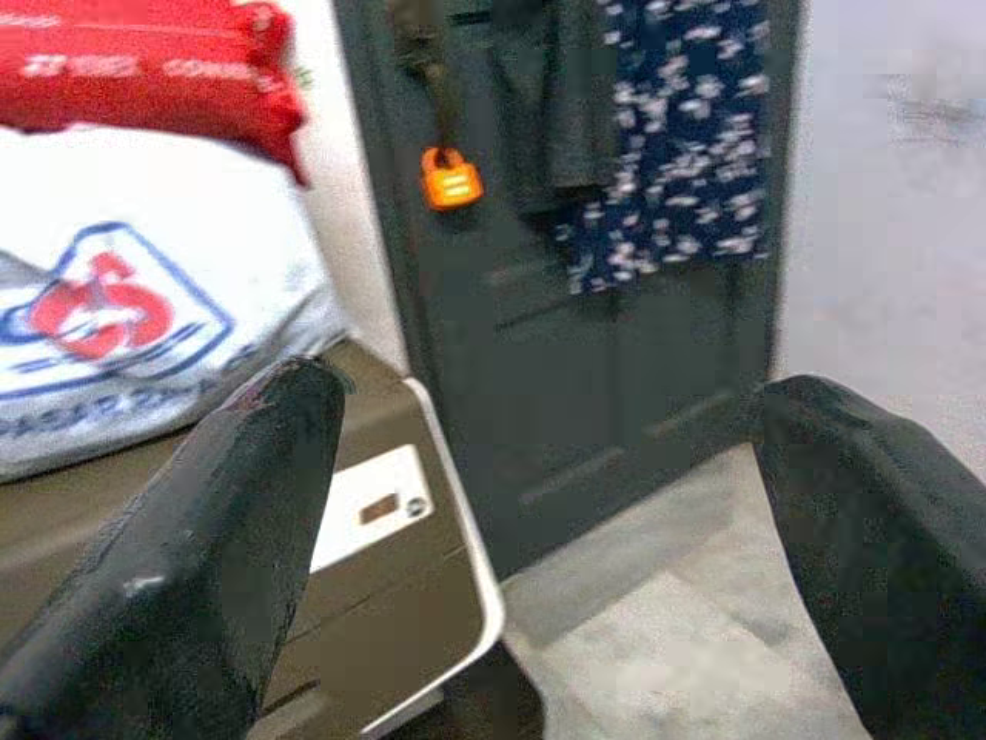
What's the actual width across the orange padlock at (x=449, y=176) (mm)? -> 76 mm
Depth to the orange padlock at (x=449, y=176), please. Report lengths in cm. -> 80.4 cm
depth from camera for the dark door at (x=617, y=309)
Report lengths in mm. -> 1052 mm
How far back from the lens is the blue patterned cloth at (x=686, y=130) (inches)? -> 37.6 in
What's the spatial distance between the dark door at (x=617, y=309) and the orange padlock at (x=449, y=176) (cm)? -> 39.1 cm
